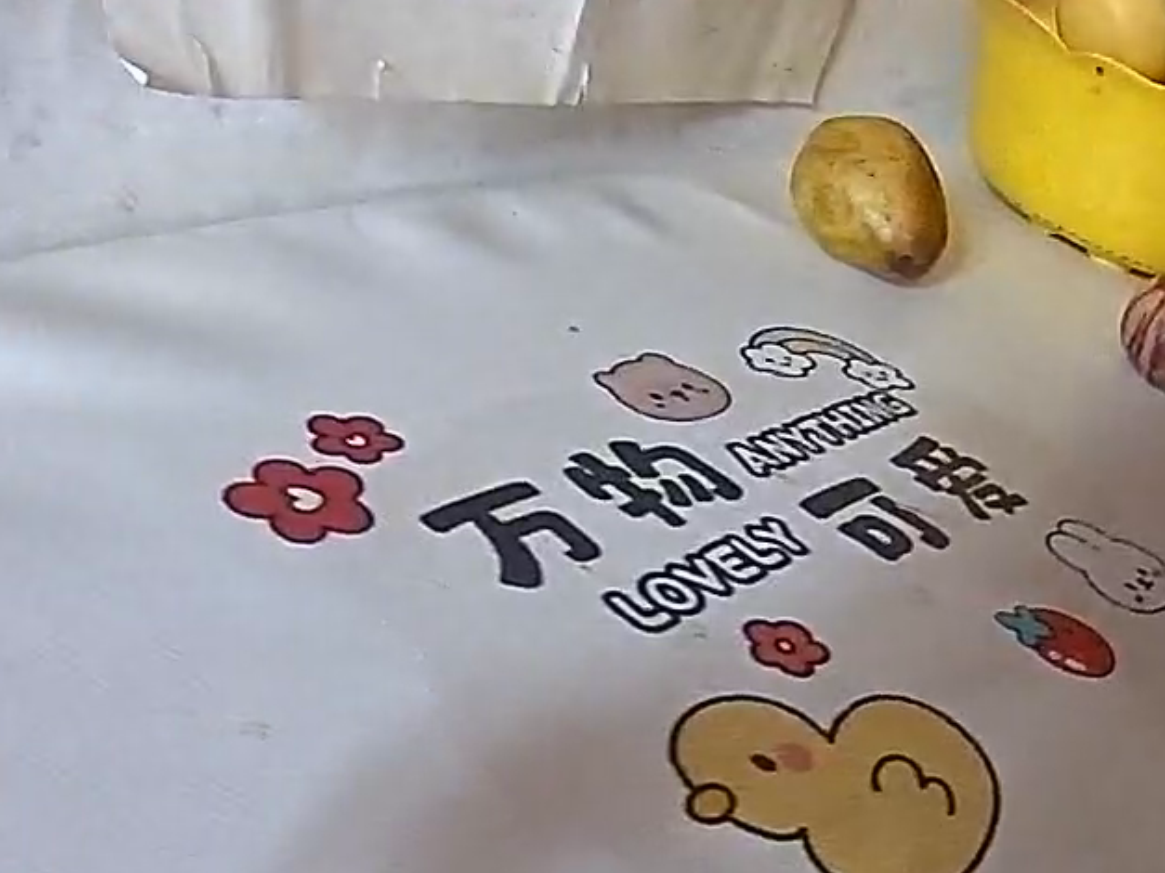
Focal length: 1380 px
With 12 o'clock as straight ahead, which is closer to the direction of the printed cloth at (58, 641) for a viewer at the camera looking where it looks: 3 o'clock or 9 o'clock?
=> 9 o'clock
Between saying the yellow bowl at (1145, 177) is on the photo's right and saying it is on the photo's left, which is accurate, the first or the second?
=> the first
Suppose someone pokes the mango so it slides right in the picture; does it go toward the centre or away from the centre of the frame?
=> away from the centre
